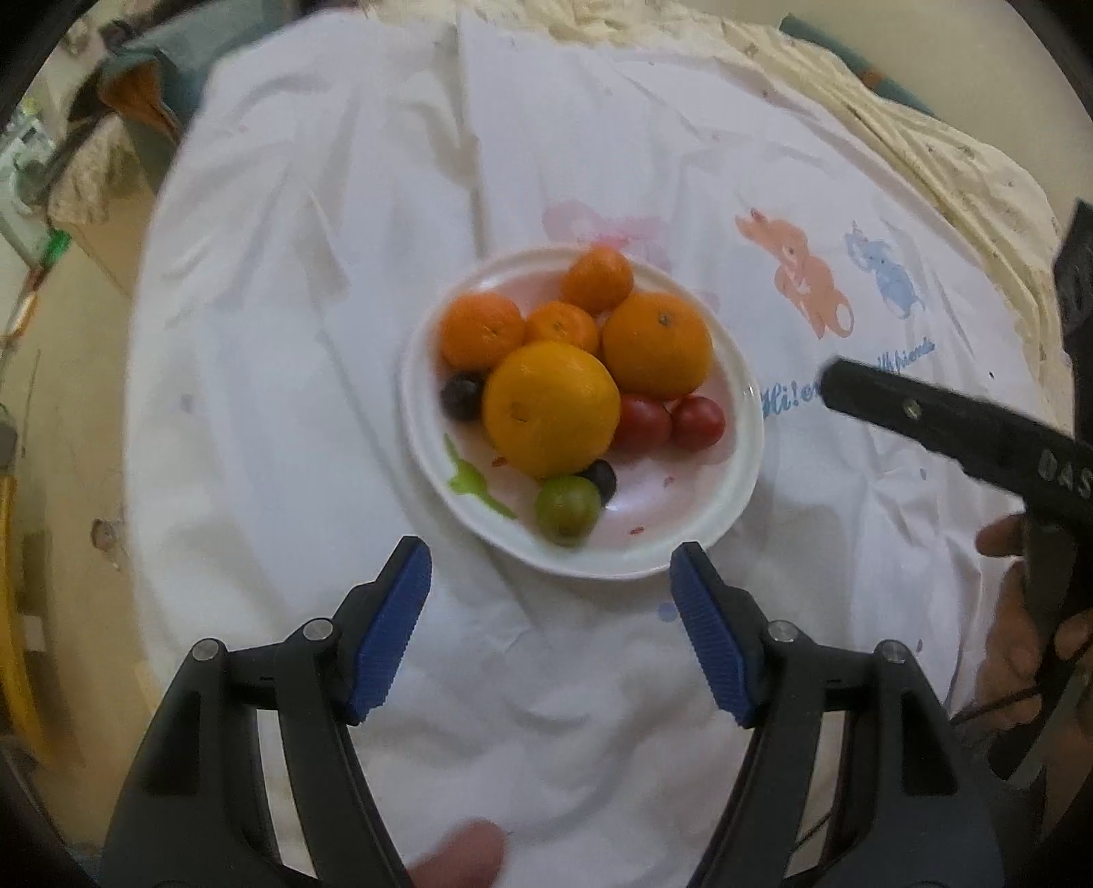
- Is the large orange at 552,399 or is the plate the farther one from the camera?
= plate
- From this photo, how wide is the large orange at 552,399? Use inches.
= 2.3
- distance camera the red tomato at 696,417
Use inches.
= 8.5
